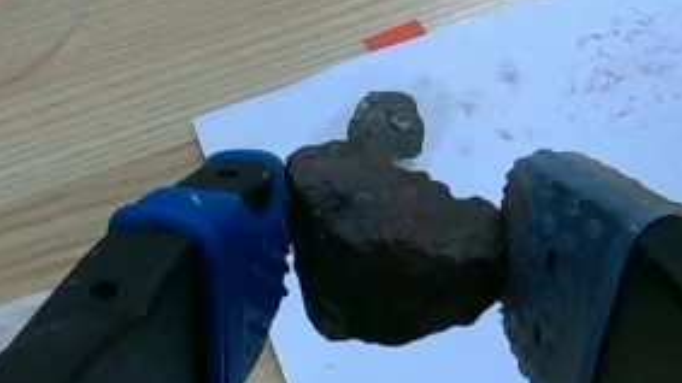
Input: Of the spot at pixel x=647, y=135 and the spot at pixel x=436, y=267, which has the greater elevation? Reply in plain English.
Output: The spot at pixel x=436, y=267 is higher.
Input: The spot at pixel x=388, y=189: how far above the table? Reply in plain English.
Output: It's 132 mm up.
